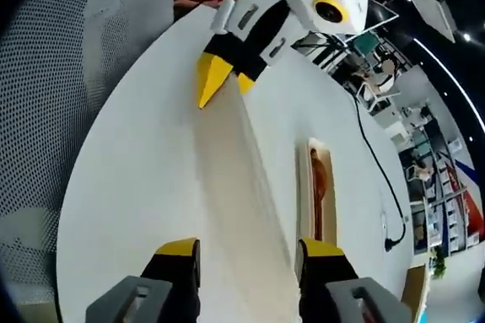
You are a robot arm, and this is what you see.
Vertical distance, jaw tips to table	0.040 m
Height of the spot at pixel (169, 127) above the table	0.000 m
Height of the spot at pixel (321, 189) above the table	0.016 m
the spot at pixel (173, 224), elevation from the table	0.000 m
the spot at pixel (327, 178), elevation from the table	0.019 m
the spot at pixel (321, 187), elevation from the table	0.017 m
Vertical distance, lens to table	0.156 m
